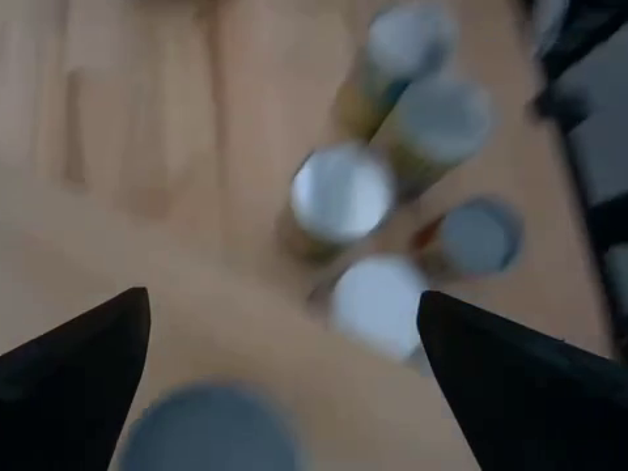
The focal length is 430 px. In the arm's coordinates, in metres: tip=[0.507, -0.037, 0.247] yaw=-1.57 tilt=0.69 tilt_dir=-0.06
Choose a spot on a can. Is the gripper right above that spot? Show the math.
Can: at (340, 202)
Where the gripper would land: (265, 348)
Offset right in the picture ≈ 0.054 m
Offset up in the picture ≈ 0.099 m
Picture right, in the arm's axes = (cos(yaw), sin(yaw)) = (cos(-1.57), sin(-1.57)) = (0.001, -1.000)
Picture up, in the arm's axes = (-sin(yaw), cos(yaw)) = (1.000, 0.001)
Move = offset right · picture right + offset up · picture up = 0.054 · (0.001, -1.000) + 0.099 · (1.000, 0.001) = (0.099, -0.054) m
Target = tip + move = (0.507, -0.037) + (0.099, -0.054) = (0.606, -0.091) m
Distance to move = √(0.099² + (-0.054)²) = 0.113 m
Lined up (within 0.02 m)? 0.113 ≥ 0.02, so no
